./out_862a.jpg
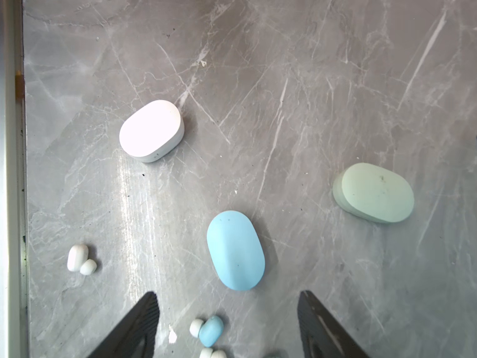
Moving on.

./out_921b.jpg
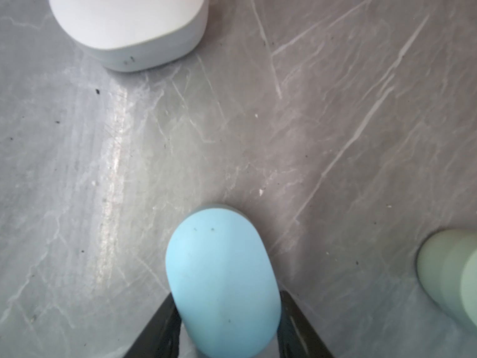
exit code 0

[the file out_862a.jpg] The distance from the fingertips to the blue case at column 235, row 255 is 72 mm.
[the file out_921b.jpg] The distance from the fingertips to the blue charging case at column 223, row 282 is 21 mm.
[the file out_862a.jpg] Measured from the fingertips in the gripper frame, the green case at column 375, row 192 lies 121 mm right, 3 mm up and 86 mm forward.
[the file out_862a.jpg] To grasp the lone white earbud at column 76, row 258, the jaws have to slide left.
